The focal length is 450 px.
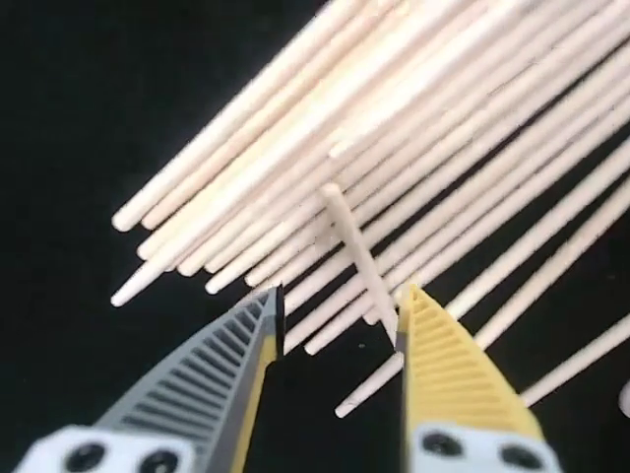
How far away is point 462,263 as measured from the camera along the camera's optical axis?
0.507 ft

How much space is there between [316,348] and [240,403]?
0.080 meters

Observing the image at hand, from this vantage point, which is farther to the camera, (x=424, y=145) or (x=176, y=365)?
(x=424, y=145)

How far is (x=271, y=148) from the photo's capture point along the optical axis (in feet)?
0.434

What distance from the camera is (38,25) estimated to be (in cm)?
11.4

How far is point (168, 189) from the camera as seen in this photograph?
0.138 metres

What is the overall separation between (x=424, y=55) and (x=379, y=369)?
0.391ft

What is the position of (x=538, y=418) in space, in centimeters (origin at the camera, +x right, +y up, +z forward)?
(10.3, -8.2, 19.7)

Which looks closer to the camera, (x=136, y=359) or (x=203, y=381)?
(x=203, y=381)

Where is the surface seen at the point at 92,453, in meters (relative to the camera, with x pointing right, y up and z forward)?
(-0.034, -0.036, 0.072)

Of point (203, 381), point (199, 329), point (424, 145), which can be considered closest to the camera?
point (203, 381)

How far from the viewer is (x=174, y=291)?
16.1cm

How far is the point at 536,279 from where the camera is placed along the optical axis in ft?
0.513

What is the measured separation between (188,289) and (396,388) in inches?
3.74

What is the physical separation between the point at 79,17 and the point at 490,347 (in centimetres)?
17.4

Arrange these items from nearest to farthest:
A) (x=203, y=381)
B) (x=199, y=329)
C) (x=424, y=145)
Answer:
(x=203, y=381) < (x=424, y=145) < (x=199, y=329)

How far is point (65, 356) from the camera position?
17.7 cm

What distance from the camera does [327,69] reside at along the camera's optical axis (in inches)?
4.76

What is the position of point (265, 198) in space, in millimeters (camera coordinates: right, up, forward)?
(-13, 11, 142)

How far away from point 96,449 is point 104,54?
0.096 meters

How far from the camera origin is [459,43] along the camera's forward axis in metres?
0.116

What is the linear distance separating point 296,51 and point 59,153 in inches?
2.98

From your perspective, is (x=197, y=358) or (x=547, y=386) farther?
(x=547, y=386)
